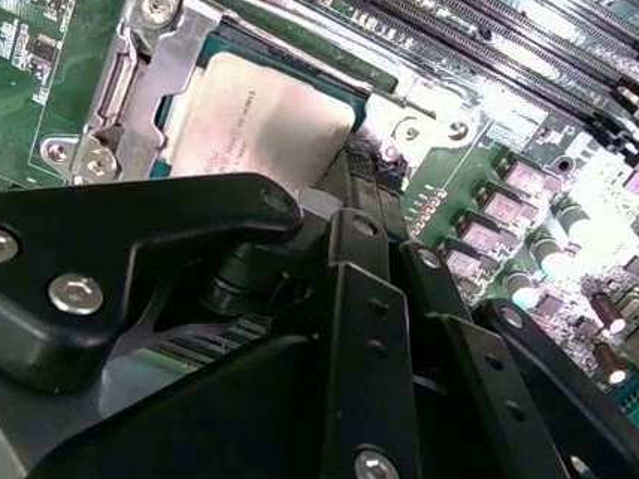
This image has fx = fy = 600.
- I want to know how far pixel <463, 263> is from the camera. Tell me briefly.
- 6.8 in, roughly.
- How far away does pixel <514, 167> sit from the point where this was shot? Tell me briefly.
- 6.2 in, roughly.
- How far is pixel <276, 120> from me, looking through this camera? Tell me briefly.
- Close to 5.8 in.
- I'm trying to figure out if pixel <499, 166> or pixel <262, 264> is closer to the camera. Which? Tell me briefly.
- I'd say pixel <262, 264>.
